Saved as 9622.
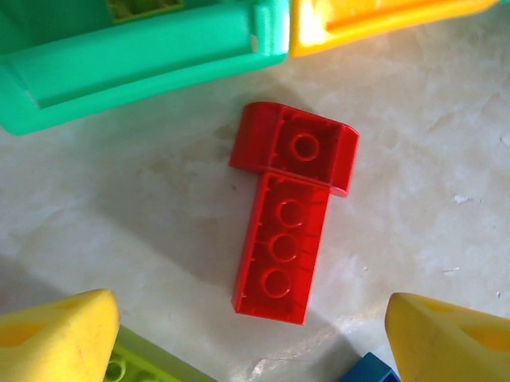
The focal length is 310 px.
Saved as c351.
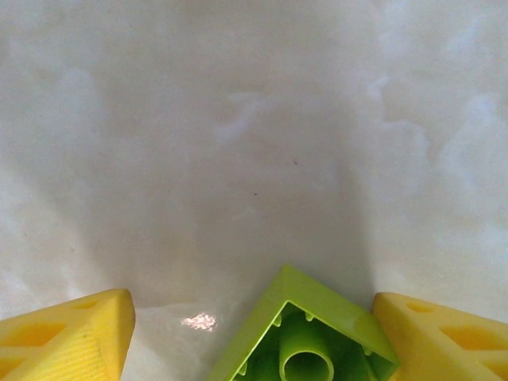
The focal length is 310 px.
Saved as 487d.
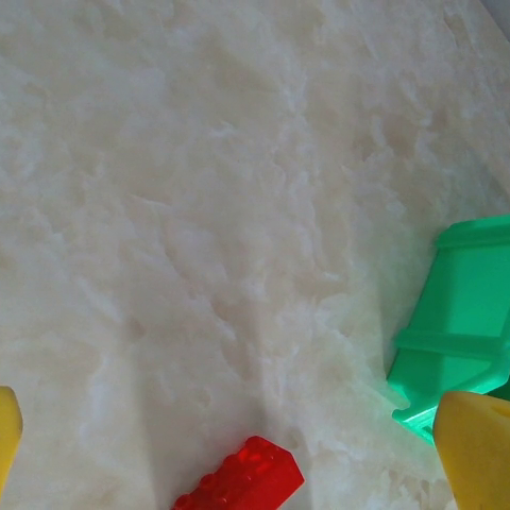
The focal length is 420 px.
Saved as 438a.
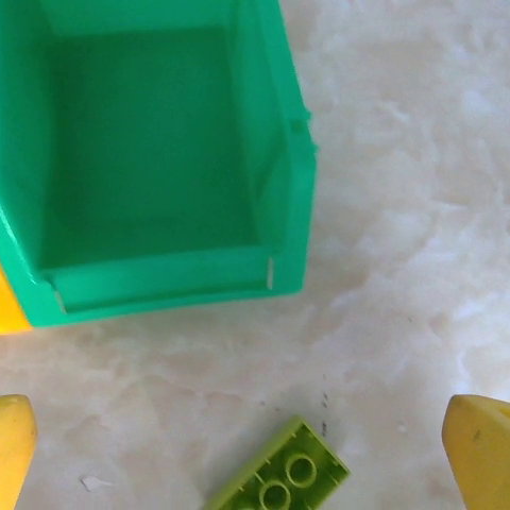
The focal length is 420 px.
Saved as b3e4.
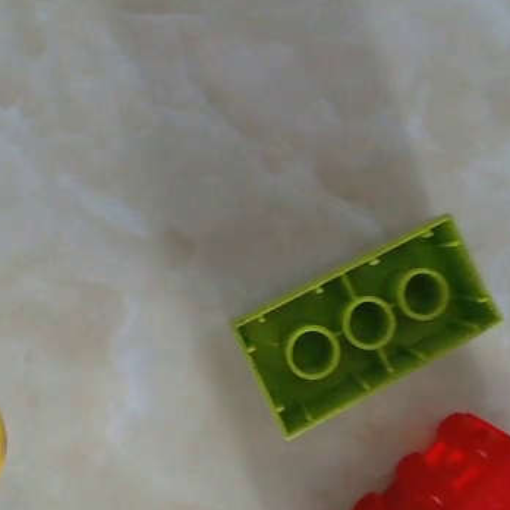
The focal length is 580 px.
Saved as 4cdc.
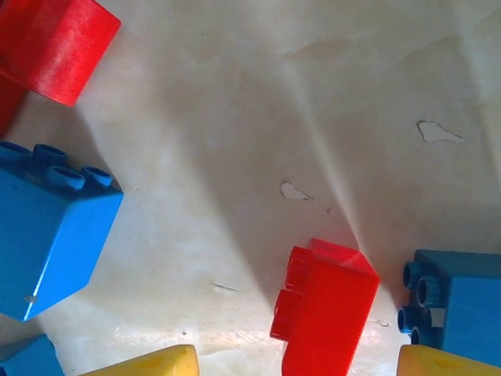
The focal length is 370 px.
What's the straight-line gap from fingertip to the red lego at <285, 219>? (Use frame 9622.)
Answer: 0.058 m
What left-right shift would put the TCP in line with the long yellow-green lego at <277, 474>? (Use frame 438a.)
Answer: right 0.017 m
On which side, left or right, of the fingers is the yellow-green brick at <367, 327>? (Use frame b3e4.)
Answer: right
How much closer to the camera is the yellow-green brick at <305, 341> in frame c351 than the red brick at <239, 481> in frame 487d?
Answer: 0.133 m
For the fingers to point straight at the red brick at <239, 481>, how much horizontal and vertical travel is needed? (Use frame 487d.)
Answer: right 0.007 m, down 0.124 m
